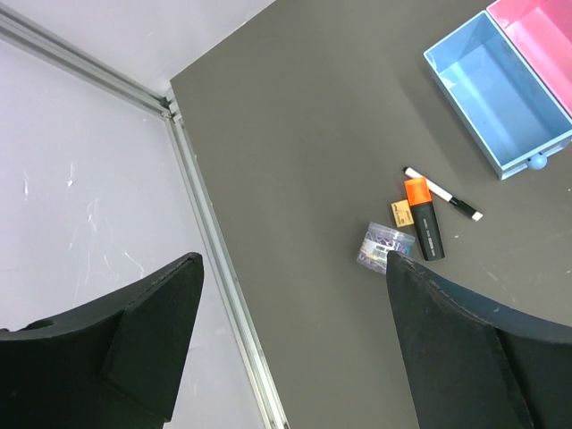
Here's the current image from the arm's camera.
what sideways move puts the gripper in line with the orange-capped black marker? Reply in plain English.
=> I'd say 0.160 meters right.
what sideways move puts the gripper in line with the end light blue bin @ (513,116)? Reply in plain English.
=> I'd say 0.268 meters right.
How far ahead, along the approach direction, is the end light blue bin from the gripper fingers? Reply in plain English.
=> 0.285 meters more.
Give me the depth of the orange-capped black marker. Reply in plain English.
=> Depth: 0.437 meters.
